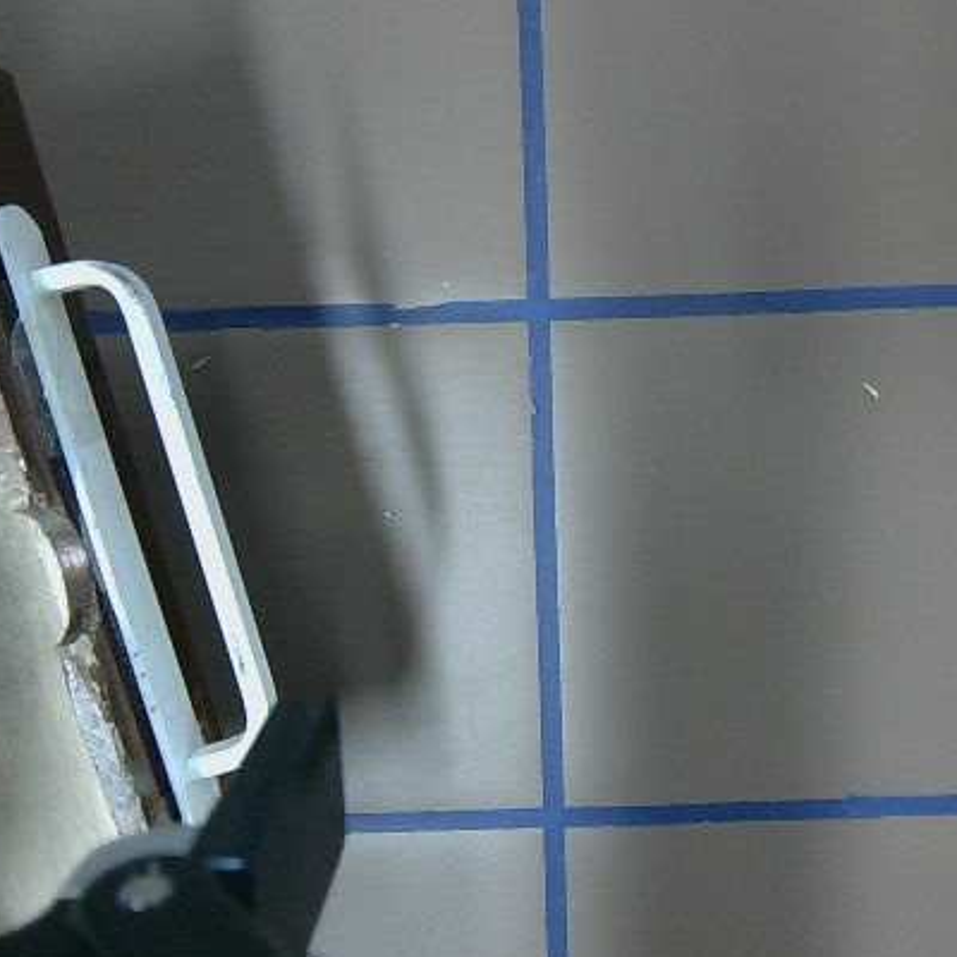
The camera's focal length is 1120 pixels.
The up/down offset of the long white bar handle at (39,283) from the tool axis, in the end effector's frame, is 2.0 inches up.
Measured left/right from the fingertips, the long white bar handle at (39,283) sits 7.2 inches to the left.
In the gripper's forward direction, the gap from the tips to the long white bar handle at (39,283) measures 7.5 inches.
